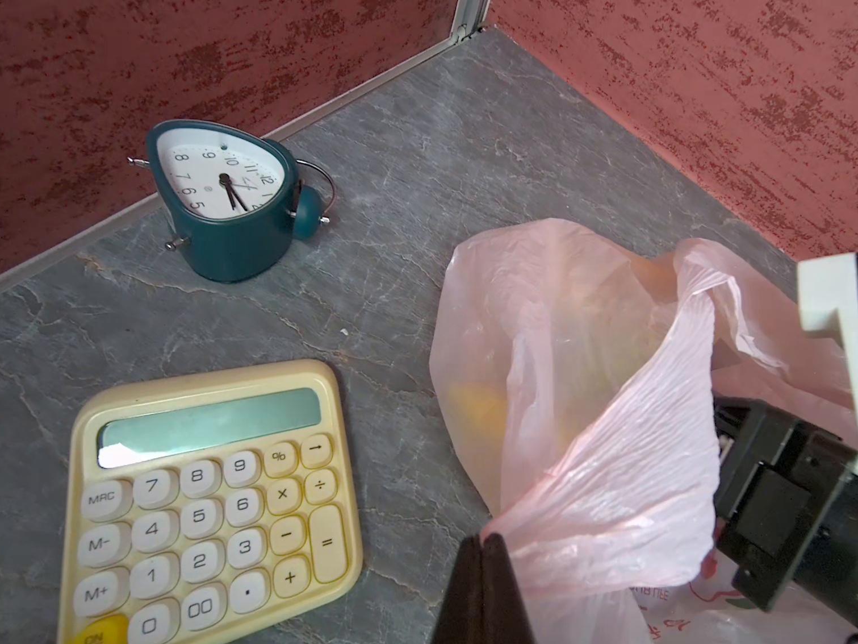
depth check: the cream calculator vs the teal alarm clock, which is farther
the teal alarm clock
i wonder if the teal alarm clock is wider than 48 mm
yes
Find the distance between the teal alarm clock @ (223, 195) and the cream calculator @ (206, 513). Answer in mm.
179 mm
